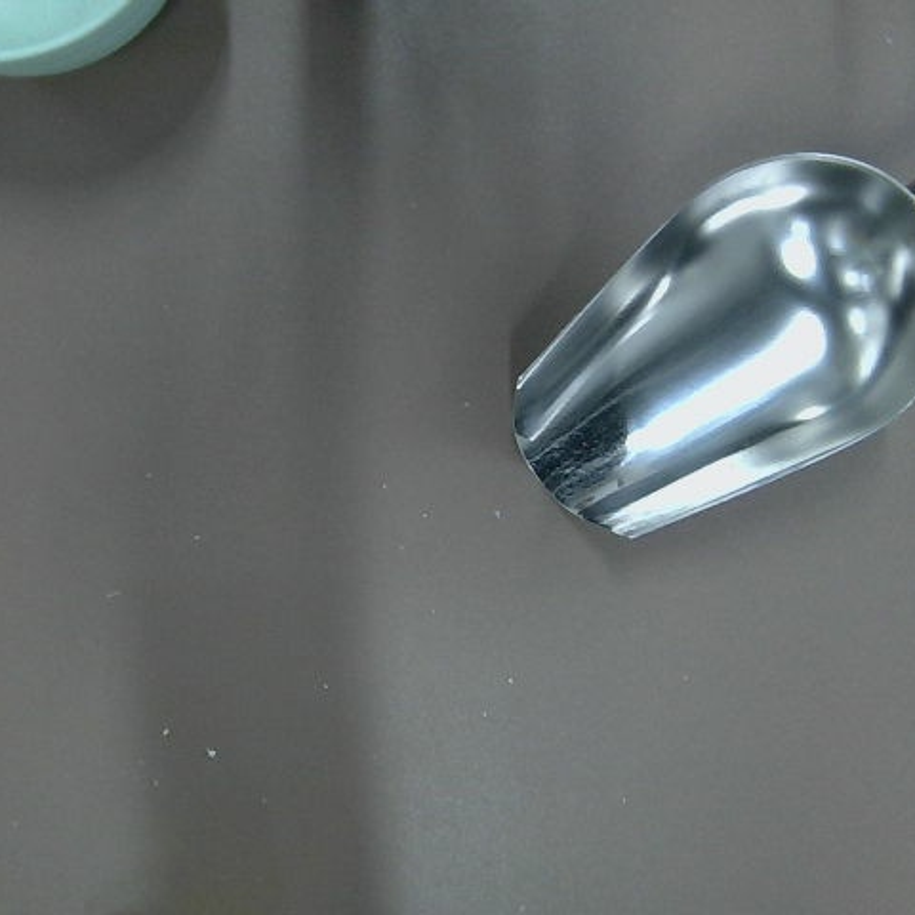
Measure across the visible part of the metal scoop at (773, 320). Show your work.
True size ~ 10.1 cm
Opposite edges: (709, 185), (835, 452)
Apparent size = sqrt((835 - 709)**2 + (452 - 185)**2) = 295 px
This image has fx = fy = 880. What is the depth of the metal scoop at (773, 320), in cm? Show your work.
Depth = focal length * true size / apparent size = 880 * 10.1 / 295 = 30.1 cm
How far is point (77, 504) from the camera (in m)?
0.333
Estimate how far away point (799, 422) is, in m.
0.303
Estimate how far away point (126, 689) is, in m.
0.334
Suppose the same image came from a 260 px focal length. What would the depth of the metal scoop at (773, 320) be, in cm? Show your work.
Depth = focal length * true size / apparent size = 260 * 10.1 / 295 = 8.9 cm
